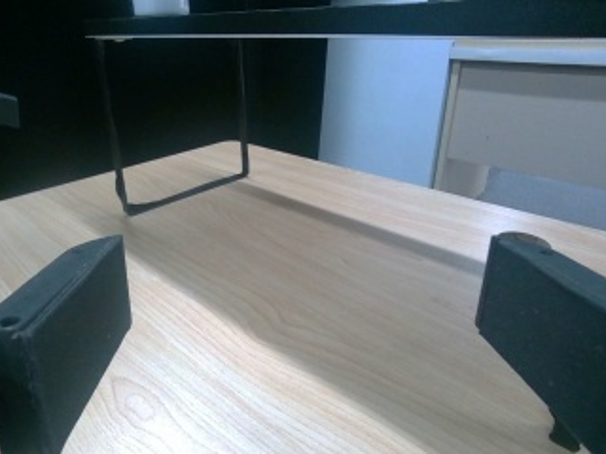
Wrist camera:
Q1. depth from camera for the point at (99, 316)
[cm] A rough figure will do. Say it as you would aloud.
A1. eight centimetres

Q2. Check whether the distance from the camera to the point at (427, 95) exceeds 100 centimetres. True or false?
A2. true

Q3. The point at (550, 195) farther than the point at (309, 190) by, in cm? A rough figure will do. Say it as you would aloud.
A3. one hundred twenty-one centimetres

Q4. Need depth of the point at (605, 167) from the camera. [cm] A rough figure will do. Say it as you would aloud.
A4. one hundred thirty-eight centimetres

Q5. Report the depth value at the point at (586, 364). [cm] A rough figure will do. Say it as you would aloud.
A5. seven centimetres

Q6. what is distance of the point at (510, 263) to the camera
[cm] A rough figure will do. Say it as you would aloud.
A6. nine centimetres

